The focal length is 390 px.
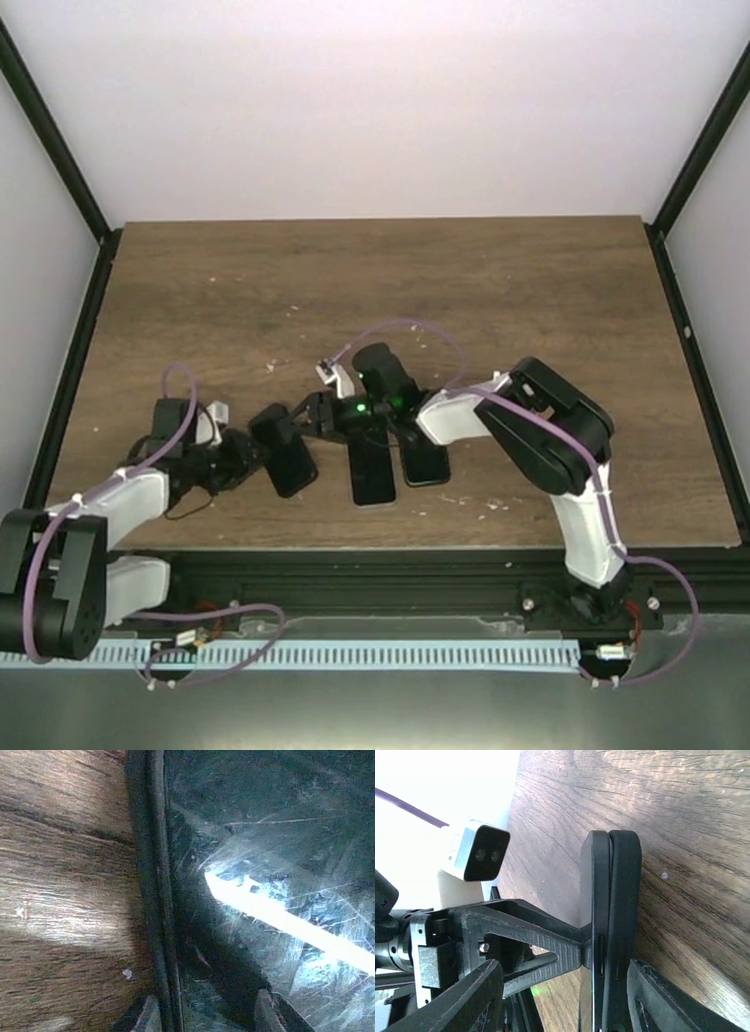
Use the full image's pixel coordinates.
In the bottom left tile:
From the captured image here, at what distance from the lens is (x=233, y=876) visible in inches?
3.14

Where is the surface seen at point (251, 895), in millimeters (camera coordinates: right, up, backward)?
(14, -1, -83)

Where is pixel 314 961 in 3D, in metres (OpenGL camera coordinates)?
(0.032, -0.018, -0.097)

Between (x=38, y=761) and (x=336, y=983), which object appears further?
(x=336, y=983)

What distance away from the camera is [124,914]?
0.292ft

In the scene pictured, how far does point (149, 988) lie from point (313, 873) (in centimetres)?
4.9

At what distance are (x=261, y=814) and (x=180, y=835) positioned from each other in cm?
1.8

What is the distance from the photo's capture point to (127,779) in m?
0.077

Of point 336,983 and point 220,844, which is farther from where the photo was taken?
point 336,983

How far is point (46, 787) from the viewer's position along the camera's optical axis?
71 millimetres

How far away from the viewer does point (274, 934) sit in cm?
8.9

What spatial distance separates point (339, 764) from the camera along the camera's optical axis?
0.081 m

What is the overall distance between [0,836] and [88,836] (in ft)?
0.055

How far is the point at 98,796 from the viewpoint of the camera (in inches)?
3.09

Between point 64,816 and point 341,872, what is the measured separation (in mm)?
64

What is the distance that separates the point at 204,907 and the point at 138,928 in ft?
0.067

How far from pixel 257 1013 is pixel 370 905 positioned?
0.132 ft

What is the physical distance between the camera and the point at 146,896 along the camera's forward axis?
0.273 feet

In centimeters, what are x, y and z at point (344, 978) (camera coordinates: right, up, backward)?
(4.3, -2.4, -10.4)

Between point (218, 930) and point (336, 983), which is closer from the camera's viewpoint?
point (218, 930)

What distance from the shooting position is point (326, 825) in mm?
85
